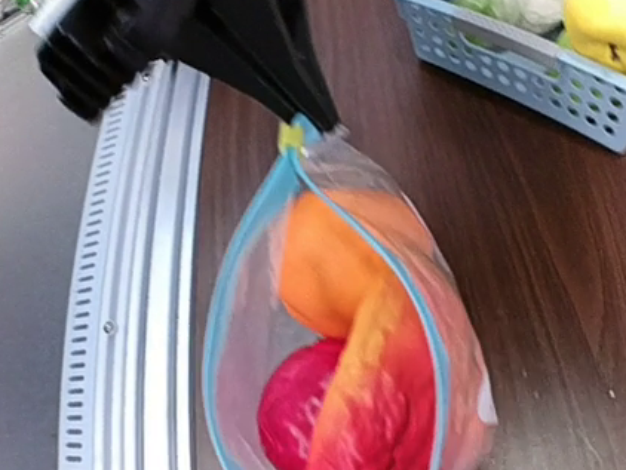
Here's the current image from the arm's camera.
The surface at x=126, y=187 is how far from the camera?
Answer: 0.444 m
distance from camera to the surface at x=171, y=199?
Answer: 0.420 m
Find the depth of the surface at x=451, y=226.
Answer: 0.332 m
Compute the norm of the vector from the surface at x=51, y=307 to the surface at x=506, y=45.
Answer: 0.425 m
Is the surface at x=310, y=147 nearer the camera than the surface at x=51, y=307, or is it the reverse?
Answer: the surface at x=310, y=147
Along the camera's depth axis, how much farther is the surface at x=20, y=97 than the surface at x=506, y=45?
Answer: 0.309 m
